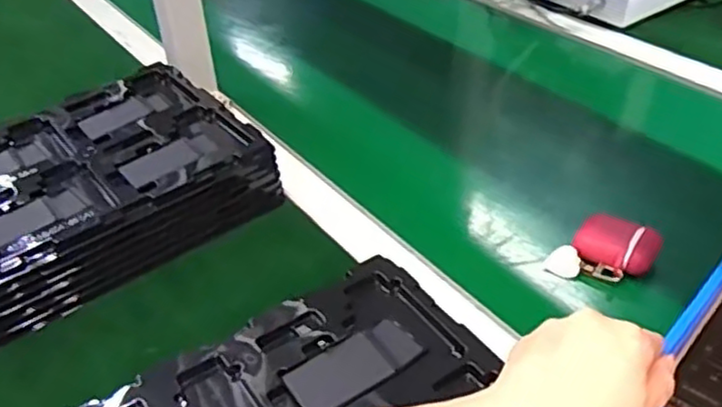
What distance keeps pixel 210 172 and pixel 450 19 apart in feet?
1.706

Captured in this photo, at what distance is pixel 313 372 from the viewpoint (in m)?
0.419

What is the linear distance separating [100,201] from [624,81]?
68.3cm

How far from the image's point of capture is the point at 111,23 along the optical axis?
3.042 ft

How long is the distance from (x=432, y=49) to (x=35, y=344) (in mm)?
710

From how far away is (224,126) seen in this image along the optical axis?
59.0cm

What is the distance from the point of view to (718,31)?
0.834 m

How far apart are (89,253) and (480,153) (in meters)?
0.682

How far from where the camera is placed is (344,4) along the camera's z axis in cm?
97.4

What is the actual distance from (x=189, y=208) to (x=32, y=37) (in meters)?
0.538

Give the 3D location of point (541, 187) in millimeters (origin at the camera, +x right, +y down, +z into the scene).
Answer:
(268, -23, 1035)

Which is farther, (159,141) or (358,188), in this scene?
(358,188)

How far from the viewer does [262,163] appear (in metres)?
0.568

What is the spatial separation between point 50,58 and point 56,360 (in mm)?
584

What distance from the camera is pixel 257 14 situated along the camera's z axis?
3.435 feet

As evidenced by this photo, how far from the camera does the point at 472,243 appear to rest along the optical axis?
1.093 metres

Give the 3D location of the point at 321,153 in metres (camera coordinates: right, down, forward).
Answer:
(-0.063, -0.077, 1.059)

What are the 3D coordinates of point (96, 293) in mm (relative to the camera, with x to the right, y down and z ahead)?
(-209, 71, 517)

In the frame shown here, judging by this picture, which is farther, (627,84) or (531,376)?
(627,84)

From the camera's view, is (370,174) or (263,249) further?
(370,174)

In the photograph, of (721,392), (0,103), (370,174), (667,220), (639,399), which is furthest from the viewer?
(370,174)

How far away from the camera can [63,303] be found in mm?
503

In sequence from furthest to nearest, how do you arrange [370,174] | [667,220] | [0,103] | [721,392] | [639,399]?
[370,174], [667,220], [0,103], [721,392], [639,399]
